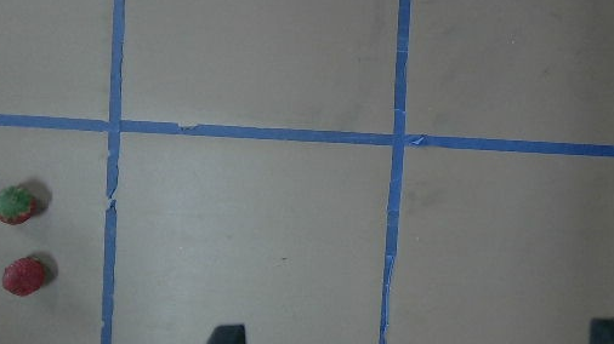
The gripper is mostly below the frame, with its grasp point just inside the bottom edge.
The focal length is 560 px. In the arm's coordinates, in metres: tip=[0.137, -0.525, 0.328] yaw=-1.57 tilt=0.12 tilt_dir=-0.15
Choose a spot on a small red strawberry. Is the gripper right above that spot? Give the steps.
Small red strawberry: at (12, 206)
Spot straight below the gripper: (383, 204)
Gap right in the picture: about -0.303 m
Gap up in the picture: about 0.007 m
Picture right, in the arm's axes = (cos(yaw), sin(yaw)) = (cos(-1.57), sin(-1.57)) = (0.001, -1.000)
Picture up, in the arm's axes = (-sin(yaw), cos(yaw)) = (1.000, 0.001)
Move = gap right * picture right + gap up * picture up = -0.303 * (0.001, -1.000) + 0.007 * (1.000, 0.001) = (0.007, 0.303) m
New position = tip + move = (0.137, -0.525) + (0.007, 0.303) = (0.144, -0.222) m
Length of the move = sqrt(0.007^2 + 0.303^2) = 0.303 m
Lined up (within 0.02 m)? 0.303 >= 0.02, so no
